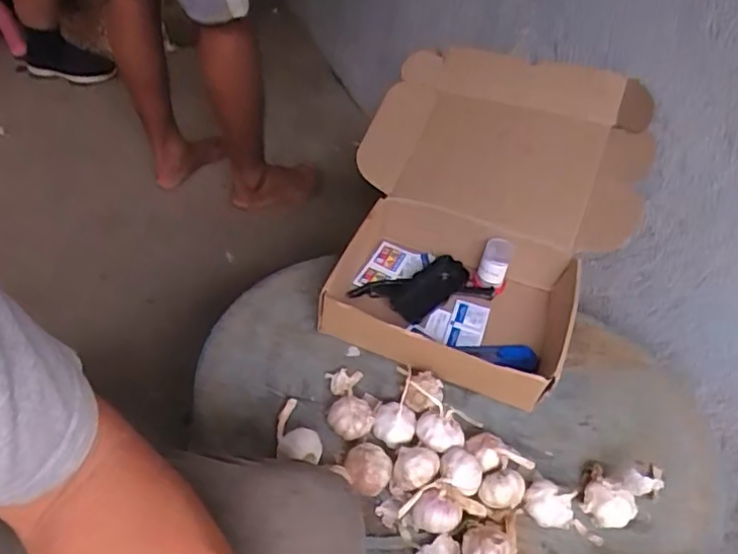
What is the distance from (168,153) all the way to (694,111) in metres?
1.188

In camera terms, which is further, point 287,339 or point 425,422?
point 287,339

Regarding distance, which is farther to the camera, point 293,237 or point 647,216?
point 293,237

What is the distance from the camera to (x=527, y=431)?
67.9cm

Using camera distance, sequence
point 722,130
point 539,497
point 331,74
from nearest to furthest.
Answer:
point 539,497
point 722,130
point 331,74

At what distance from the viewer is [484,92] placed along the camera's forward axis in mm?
908

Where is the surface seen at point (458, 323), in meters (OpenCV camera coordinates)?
(0.115, 0.059, 0.761)

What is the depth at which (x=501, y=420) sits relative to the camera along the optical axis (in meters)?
0.686

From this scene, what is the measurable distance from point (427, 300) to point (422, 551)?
32.4 cm

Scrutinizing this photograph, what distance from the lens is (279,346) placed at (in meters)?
0.713

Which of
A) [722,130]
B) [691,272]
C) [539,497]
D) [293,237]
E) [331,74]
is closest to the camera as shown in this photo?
[539,497]

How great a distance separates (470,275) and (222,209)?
1031 mm

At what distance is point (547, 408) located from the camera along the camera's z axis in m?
0.685

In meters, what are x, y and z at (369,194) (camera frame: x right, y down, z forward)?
(0.001, -0.208, 1.489)

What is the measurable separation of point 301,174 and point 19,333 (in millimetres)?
1304

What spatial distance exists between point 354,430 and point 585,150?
21.63 inches

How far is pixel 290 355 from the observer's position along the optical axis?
703 millimetres

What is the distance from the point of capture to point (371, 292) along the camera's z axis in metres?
0.786

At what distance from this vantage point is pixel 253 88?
4.035 ft

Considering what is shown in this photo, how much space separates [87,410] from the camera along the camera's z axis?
1.105 ft

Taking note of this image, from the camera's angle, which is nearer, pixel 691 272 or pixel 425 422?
pixel 425 422

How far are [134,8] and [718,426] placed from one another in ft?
4.210

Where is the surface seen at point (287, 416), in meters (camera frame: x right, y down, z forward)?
(-0.087, 0.149, 0.633)
